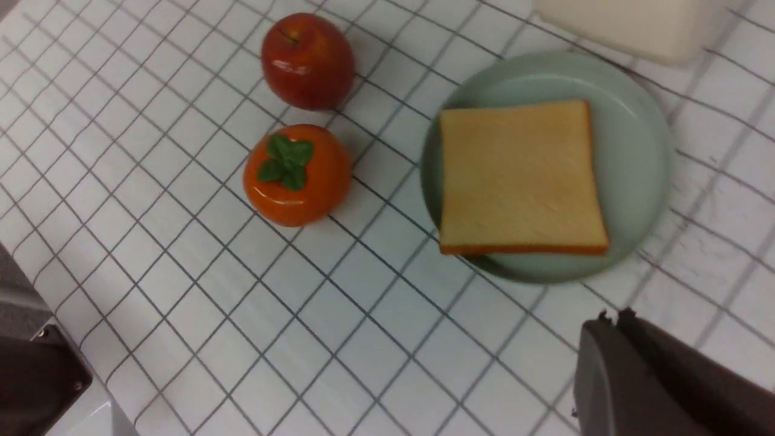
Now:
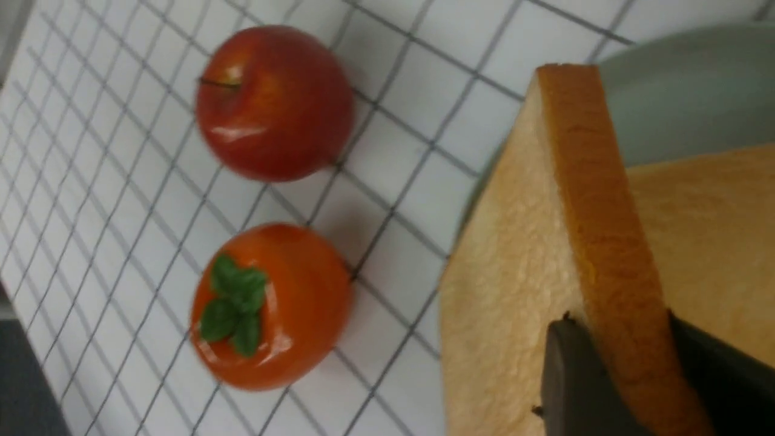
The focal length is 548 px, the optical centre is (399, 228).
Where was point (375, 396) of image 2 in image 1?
[360, 241]
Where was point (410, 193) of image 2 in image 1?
[389, 128]
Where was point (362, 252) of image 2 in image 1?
[355, 159]
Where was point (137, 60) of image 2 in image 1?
[157, 35]
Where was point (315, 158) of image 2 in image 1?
[333, 98]
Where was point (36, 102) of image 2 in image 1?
[27, 57]
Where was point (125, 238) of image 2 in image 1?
[130, 159]
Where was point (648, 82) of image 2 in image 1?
[521, 77]
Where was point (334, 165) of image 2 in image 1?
[335, 110]
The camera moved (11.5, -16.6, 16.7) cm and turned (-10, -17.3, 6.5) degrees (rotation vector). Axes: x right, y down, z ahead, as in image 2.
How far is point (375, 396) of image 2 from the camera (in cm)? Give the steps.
Same point in image 1: (360, 241)
Lens distortion: small
Corrected for the turn = (360, 241) rotated by (10, 17.3, -6.5) degrees = (525, 138)
Parallax in y = 138 - 396 = -258 px
Pixels from centre = 138 - 228 = -90 px
Depth = (focal length × move down - pixels from centre × move ahead) / parallax = (548 × (-16.6) - (-90) × 16.7) / (-258) = (-9096.8 - (-1503)) / (-258) = -7593.8 / (-258) = 29.4 cm
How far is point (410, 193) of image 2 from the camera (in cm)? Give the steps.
Same point in image 1: (389, 128)
Lens distortion: small
Corrected for the turn = (389, 128) rotated by (10, 17.3, -6.5) degrees = (544, 10)
Parallax in y = 10 - 193 = -183 px
Pixels from centre = 10 - 228 = -218 px
Depth = (focal length × move down - pixels from centre × move ahead) / parallax = (548 × (-16.6) - (-218) × 16.7) / (-183) = (-9096.8 - (-3640.6)) / (-183) = -5456.2 / (-183) = 29.8 cm
